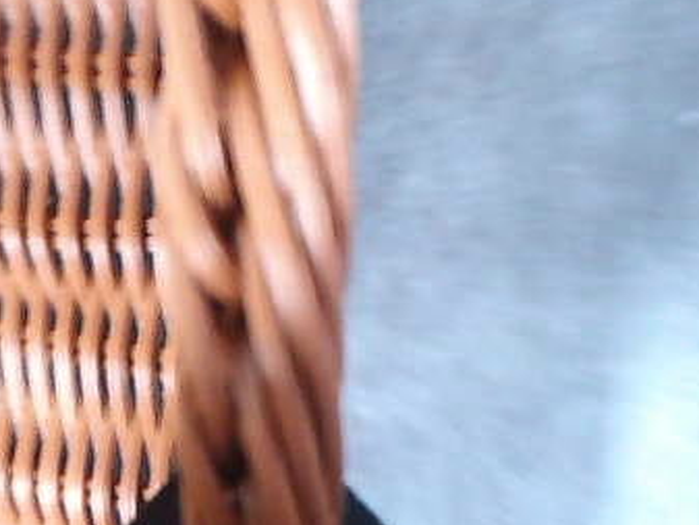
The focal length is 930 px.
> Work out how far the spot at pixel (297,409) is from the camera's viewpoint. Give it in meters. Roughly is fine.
About 0.08 m
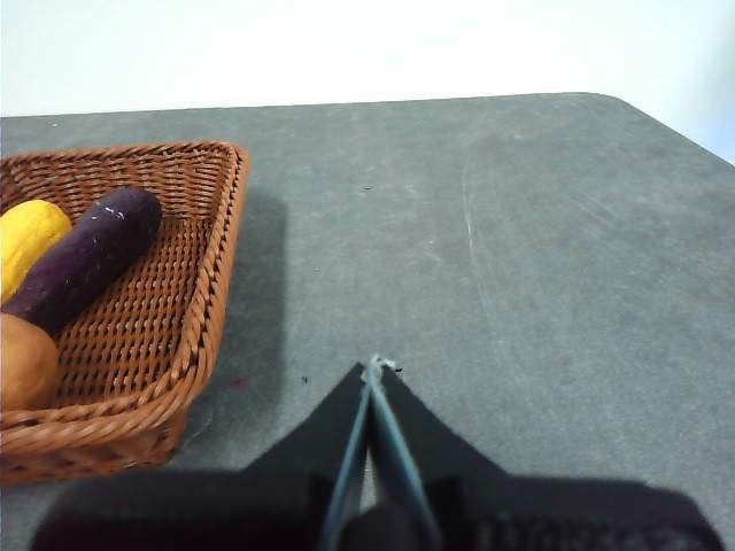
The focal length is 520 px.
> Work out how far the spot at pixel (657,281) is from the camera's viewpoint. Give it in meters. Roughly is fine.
About 0.36 m
